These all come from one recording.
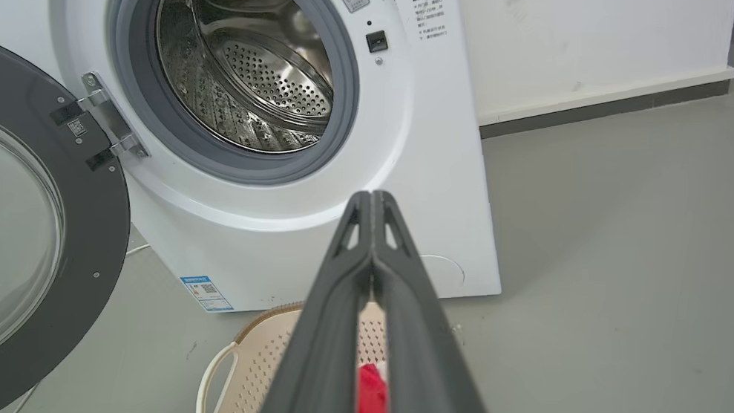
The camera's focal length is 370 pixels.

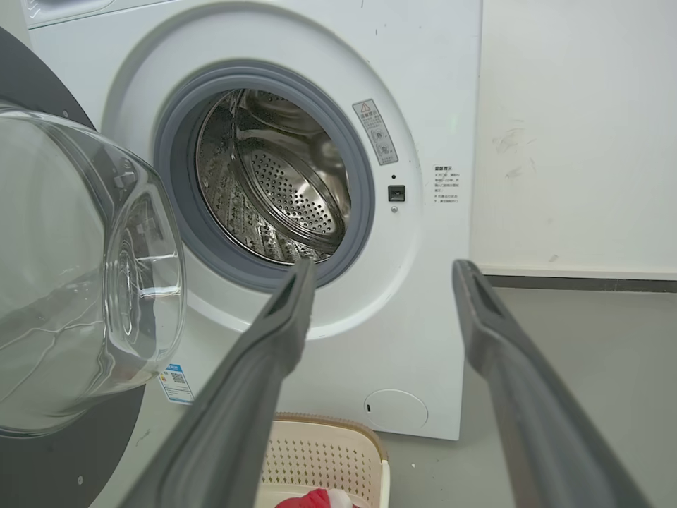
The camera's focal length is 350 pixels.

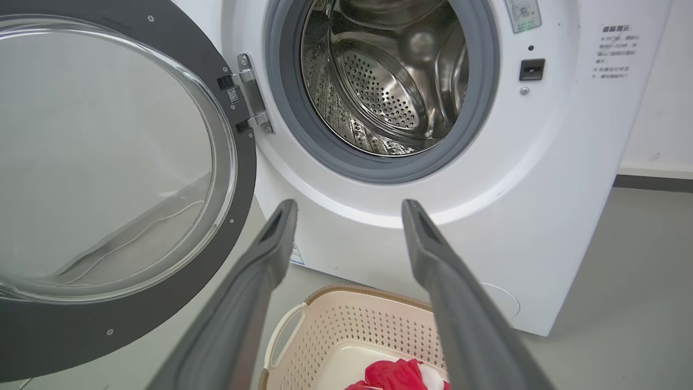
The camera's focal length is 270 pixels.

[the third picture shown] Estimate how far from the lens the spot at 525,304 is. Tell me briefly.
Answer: Roughly 45.2 centimeters.
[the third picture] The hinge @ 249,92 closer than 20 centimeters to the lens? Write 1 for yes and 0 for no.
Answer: 0
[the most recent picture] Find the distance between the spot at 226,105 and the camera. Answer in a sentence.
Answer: The camera is 42.4 centimeters from the spot at 226,105.
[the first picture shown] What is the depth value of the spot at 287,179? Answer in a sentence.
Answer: It's roughly 57.2 centimeters from the lens.
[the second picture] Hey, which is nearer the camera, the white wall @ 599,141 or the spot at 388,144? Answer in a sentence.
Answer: The spot at 388,144 is closer to the camera.
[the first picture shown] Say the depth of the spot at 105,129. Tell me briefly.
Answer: 53.3 centimeters, roughly.
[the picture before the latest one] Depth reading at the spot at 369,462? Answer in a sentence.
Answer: The depth is 52.8 centimeters.
